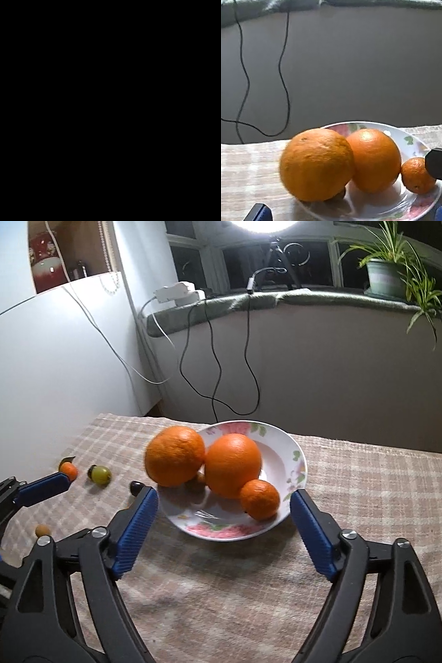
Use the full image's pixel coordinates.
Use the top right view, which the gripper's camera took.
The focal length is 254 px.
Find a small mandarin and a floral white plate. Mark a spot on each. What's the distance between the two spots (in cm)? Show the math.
Small mandarin: at (417, 180), depth ≈ 24.8 cm
Floral white plate: at (392, 219), depth ≈ 23.5 cm
Offset in the image plane ≈ 4.5 cm
Depth offset = 24.8 - 23.5 = 1.3 cm
Straight-line distance = √(offset in the image plane² + depth offset²) = √(4.5² + 1.3²) = 4.7 cm
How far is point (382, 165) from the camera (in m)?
0.252
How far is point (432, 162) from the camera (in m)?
0.150
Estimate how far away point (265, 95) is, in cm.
59.2
